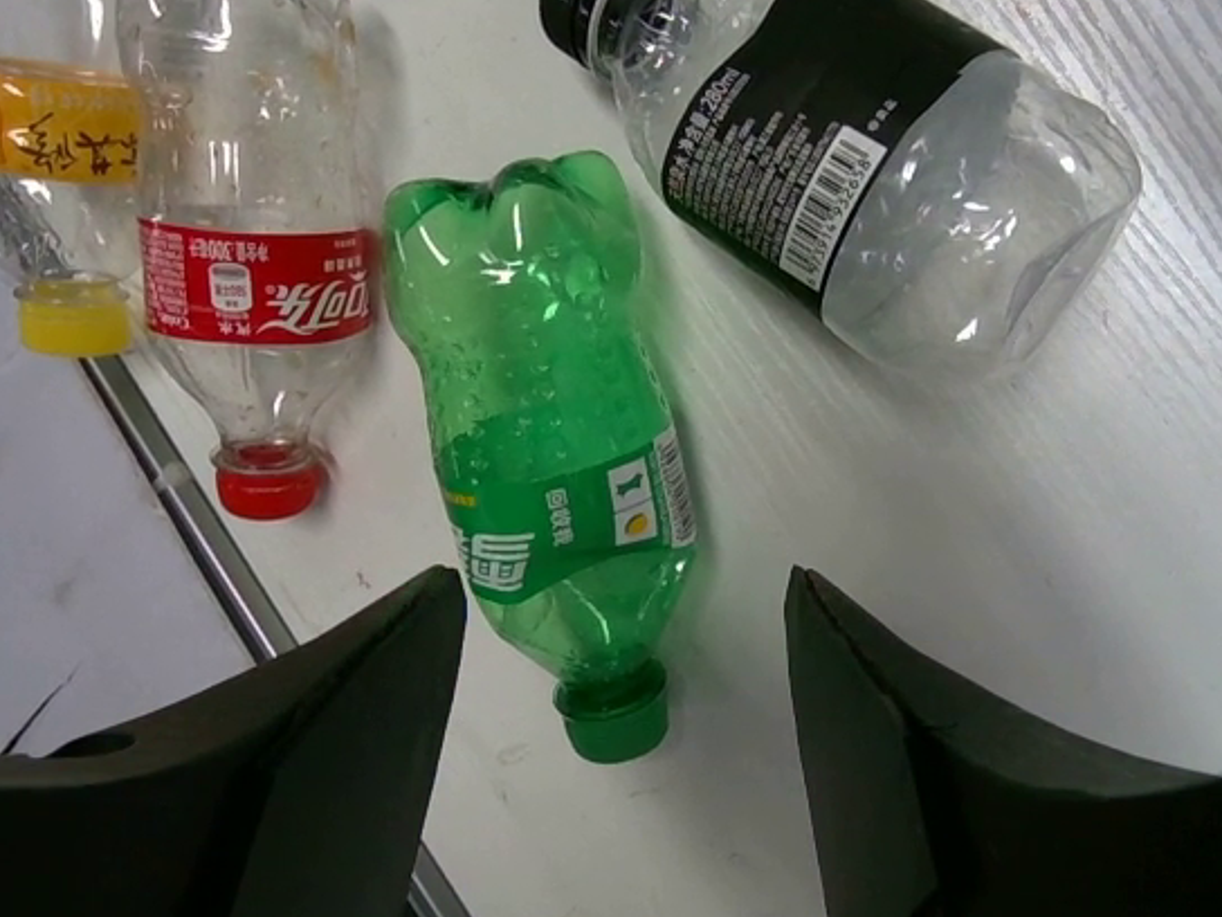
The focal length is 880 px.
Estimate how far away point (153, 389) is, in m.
0.326
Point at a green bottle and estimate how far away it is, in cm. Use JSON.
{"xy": [513, 270], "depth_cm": 19.1}
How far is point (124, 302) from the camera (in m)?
0.308
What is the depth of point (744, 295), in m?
0.232
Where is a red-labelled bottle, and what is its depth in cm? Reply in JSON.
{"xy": [239, 50], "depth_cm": 22.2}
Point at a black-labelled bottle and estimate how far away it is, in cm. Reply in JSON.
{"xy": [847, 135], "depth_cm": 15.6}
